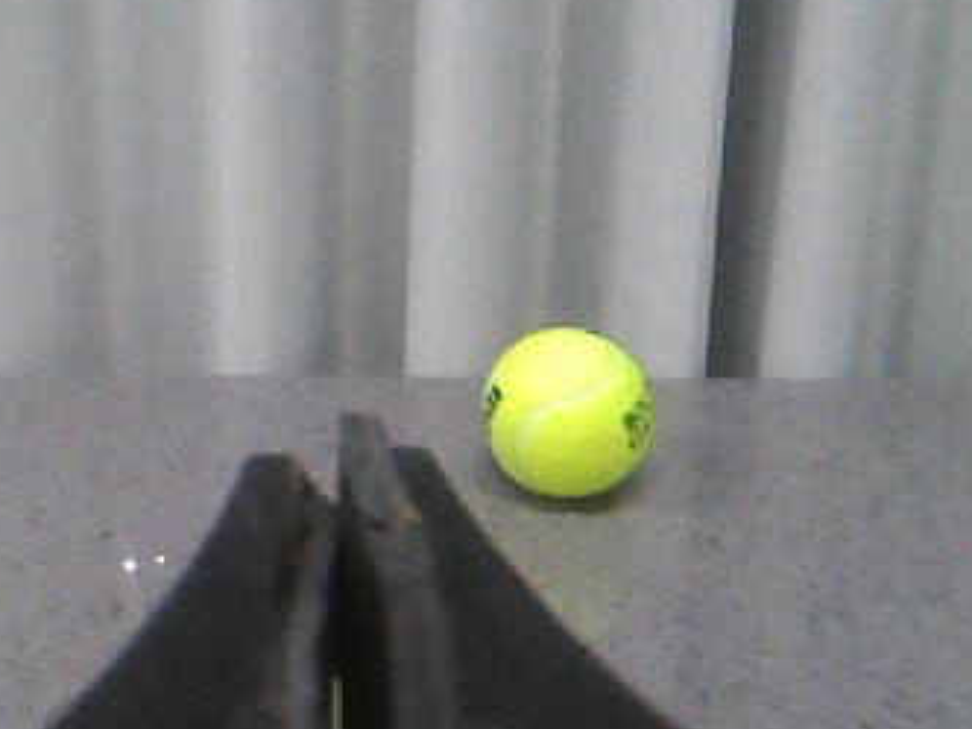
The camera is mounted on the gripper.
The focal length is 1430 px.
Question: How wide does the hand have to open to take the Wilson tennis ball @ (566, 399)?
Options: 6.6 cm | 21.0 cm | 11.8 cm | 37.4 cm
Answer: 6.6 cm

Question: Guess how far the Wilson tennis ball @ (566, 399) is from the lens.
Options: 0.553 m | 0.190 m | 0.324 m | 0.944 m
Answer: 0.553 m

